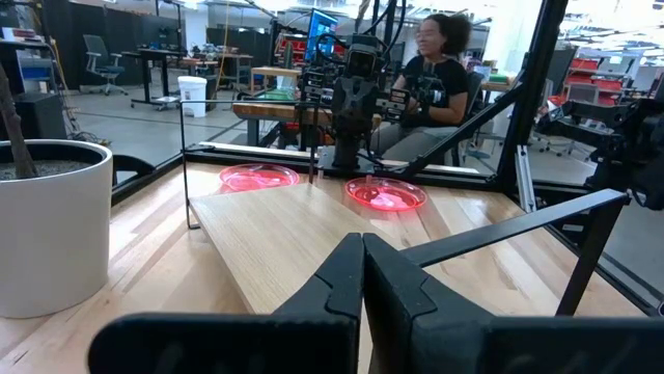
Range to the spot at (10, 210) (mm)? Somewhere near 260 millimetres.
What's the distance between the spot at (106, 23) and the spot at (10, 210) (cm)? Somewhere around 598 centimetres.
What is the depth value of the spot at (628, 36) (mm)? Looks like 4101 millimetres.
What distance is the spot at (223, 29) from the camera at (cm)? I'd estimate 470 centimetres.
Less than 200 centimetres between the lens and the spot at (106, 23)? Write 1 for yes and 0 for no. 0
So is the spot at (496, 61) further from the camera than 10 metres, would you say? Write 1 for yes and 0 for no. 0
